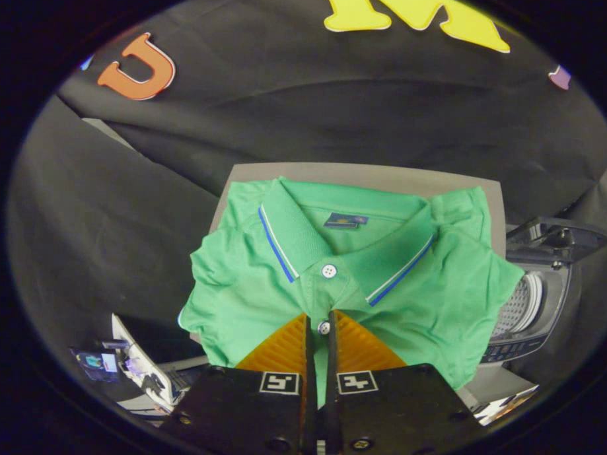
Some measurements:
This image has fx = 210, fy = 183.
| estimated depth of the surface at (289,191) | 0.229 meters |
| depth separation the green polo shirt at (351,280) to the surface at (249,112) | 0.382 meters |
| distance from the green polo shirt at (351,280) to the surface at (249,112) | 0.634 meters |
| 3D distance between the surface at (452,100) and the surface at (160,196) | 1.130 meters |
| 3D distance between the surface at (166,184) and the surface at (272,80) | 0.682 meters |
